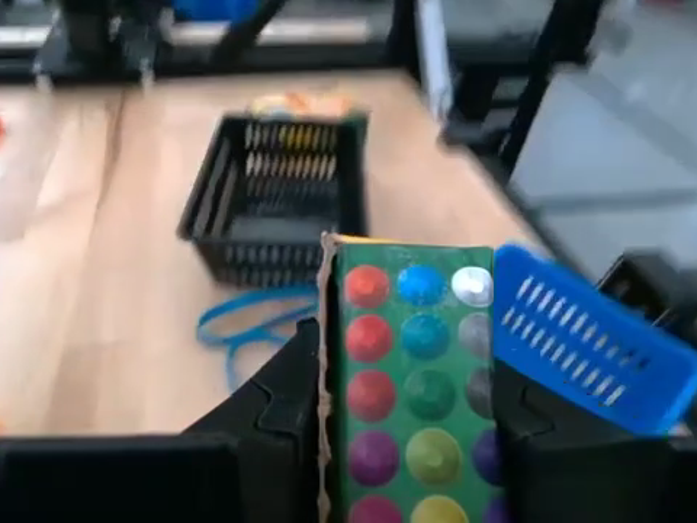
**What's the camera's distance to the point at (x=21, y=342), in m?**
0.268 metres

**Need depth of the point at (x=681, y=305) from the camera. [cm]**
26.4 centimetres

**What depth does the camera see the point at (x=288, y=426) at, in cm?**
6.2 centimetres

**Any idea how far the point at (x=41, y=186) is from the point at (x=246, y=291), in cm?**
21.2 centimetres

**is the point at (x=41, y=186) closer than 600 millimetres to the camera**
Yes

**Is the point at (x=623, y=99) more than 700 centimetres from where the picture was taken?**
No

